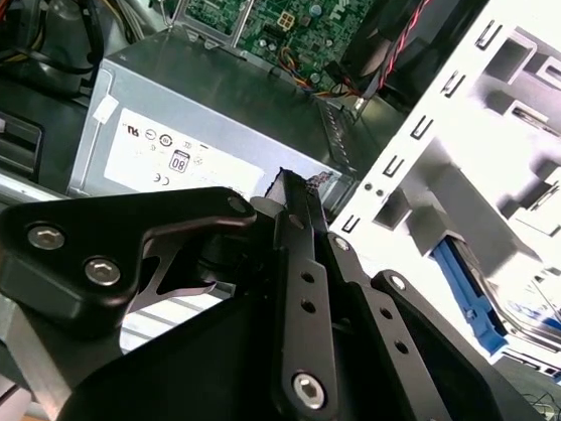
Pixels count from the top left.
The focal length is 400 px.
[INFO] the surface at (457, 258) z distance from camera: 35cm
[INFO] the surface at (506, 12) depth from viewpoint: 16cm
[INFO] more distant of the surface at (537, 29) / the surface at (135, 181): The surface at (537, 29)
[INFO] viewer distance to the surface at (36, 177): 22cm
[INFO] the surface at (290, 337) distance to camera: 7cm
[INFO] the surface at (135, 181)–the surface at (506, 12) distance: 19cm
